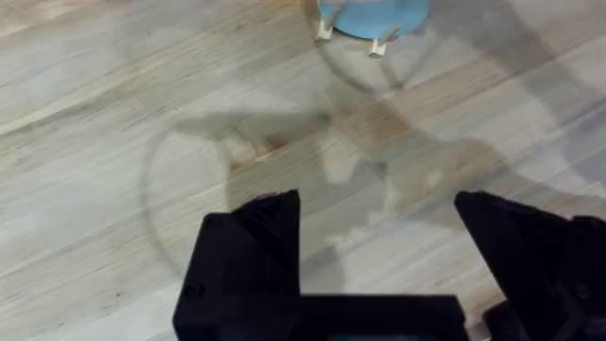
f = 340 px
Where along the depth axis is the point at <308, 291>, counting from the camera, in centimeters? A rough figure will do. Tell me briefly. The point at <308, 291> sits about 43 cm away.
How far back from the lens is the point at <108, 37>, in centimeters? A rough figure will do. Tell me briefly. 38 cm or so.
What's the range from the camera to the point at <383, 77>, in centimeters? A rough figure will do. Tell me briefly. Looks like 43 cm.
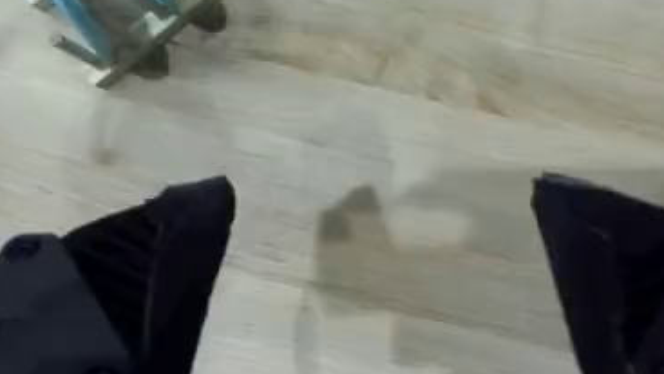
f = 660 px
Where along the depth axis is the point at <322, 286>, counting from the camera, in centimeters? A rough figure will do. Tell me briefly. The point at <322, 286> sits about 43 cm away.
How far back from the lens is the point at <659, 87>, in centimeters? A rough figure will do. Tell me briefly. 41 cm or so.
What's the range from the camera to the point at <326, 210>, in centimeters? A rough figure will do. Tell me briefly. Looks like 43 cm.
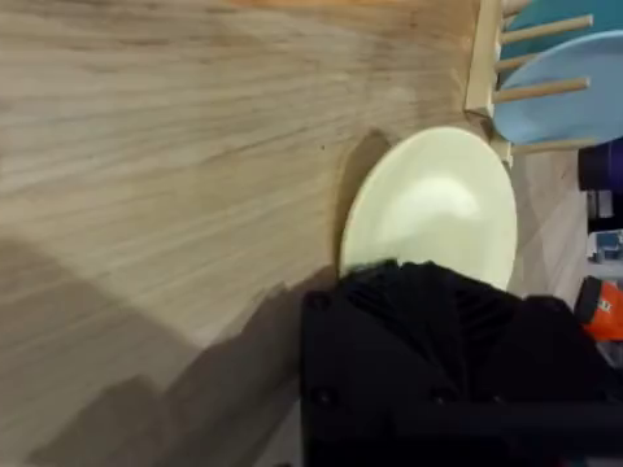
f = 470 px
Where along the depth axis is the point at <270, 440>, counting from the camera, in centimeters? A rough figure will do. Tell me briefly. The point at <270, 440> sits about 16 cm away.
How far back from the lens is the point at <563, 191>, in centimeters? A rough figure will do. Tell me briefly. 74 cm or so.
What's the range from the camera to the point at <152, 301>, in centimeters? A rough figure will do. Tell me briefly. Looks like 12 cm.
